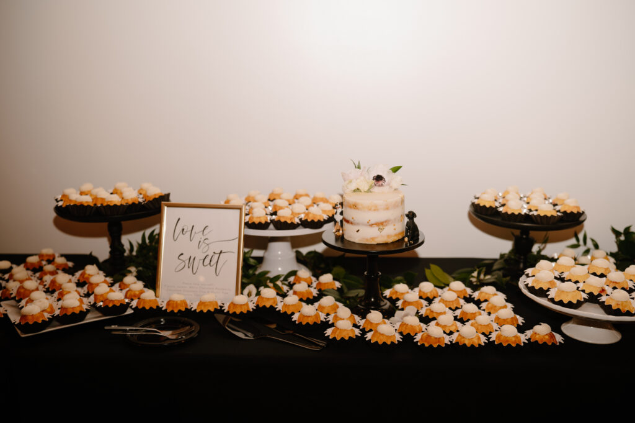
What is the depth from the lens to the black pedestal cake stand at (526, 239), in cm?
143.2
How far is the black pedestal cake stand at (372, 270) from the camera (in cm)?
124.2
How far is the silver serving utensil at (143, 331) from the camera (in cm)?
111.0
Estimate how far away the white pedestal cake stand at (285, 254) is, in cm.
153.5
